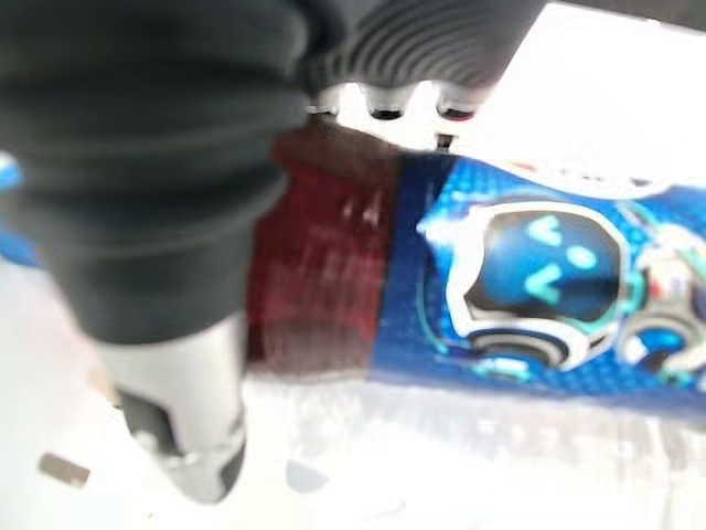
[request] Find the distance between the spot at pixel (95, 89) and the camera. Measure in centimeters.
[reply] roughly 4.1 cm
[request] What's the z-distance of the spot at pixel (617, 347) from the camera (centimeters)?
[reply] roughly 8.2 cm
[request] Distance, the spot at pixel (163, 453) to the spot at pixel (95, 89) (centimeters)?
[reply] roughly 7.3 cm
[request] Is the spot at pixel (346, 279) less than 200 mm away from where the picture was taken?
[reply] yes
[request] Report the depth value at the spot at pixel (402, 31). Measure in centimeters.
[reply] roughly 6.9 cm
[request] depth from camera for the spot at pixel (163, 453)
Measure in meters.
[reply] roughly 0.079 m
